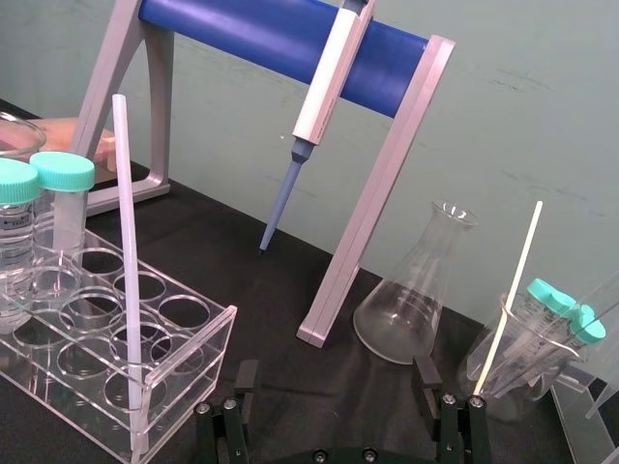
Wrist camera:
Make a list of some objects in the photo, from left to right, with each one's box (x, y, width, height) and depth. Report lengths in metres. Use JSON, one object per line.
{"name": "glass beaker", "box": [0, 111, 46, 51], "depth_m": 0.276}
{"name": "blue pipette stand", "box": [72, 0, 382, 346], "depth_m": 0.310}
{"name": "white plastic stick", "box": [112, 94, 30, 337], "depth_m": 0.203}
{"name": "glass erlenmeyer flask", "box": [353, 201, 125, 163], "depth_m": 0.342}
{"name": "glass beaker", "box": [457, 294, 126, 128], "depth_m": 0.312}
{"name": "white plastic stick", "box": [474, 201, 69, 194], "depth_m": 0.323}

